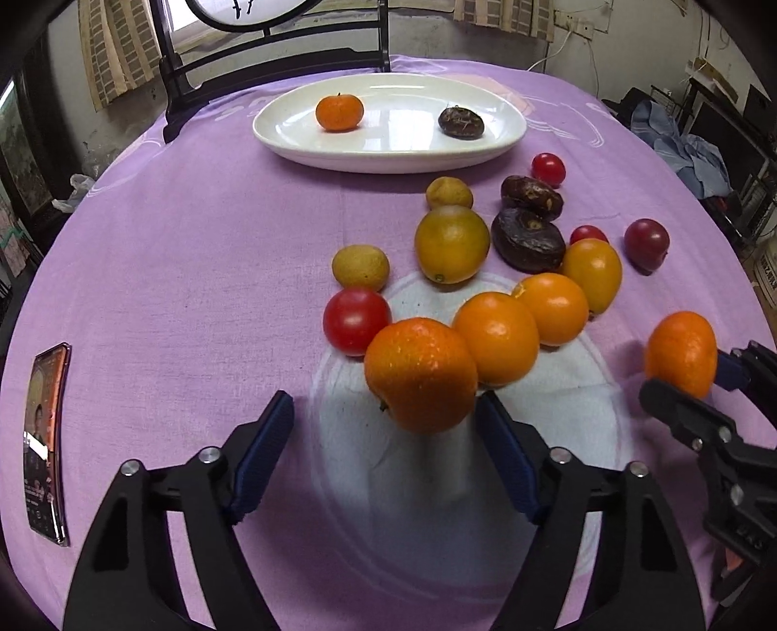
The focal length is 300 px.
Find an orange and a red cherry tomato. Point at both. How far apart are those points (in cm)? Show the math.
Orange: at (419, 364), depth ~ 9.2 cm
Red cherry tomato: at (548, 167), depth ~ 19.3 cm
Offset in the image plane ~ 18.5 cm
Depth offset = 19.3 - 9.2 = 10.1 cm
Distance = sqrt(offset in the image plane**2 + depth offset**2) = sqrt(18.5**2 + 10.1**2) = 21.1 cm
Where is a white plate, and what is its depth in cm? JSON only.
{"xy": [397, 137], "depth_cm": 22.8}
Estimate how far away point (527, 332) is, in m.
0.107
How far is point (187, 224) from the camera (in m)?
0.187
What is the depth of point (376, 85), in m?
0.286
